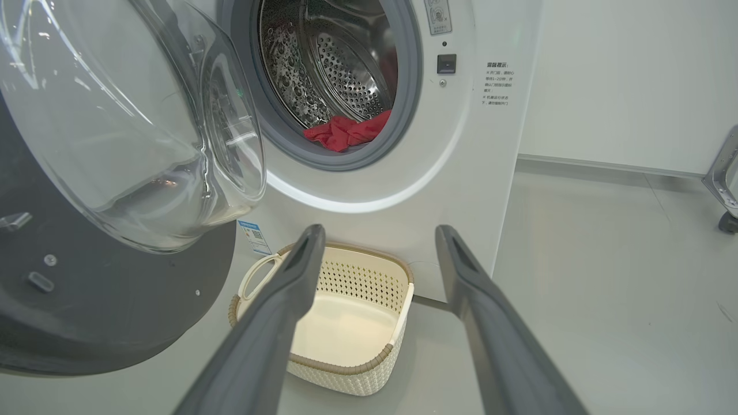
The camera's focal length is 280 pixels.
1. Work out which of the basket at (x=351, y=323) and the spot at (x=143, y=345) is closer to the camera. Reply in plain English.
It's the spot at (x=143, y=345).
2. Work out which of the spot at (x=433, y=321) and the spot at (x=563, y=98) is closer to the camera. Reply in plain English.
It's the spot at (x=433, y=321).
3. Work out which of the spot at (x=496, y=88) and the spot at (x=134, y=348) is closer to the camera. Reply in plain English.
It's the spot at (x=134, y=348).
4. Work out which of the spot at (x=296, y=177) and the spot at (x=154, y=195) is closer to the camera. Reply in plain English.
It's the spot at (x=154, y=195).
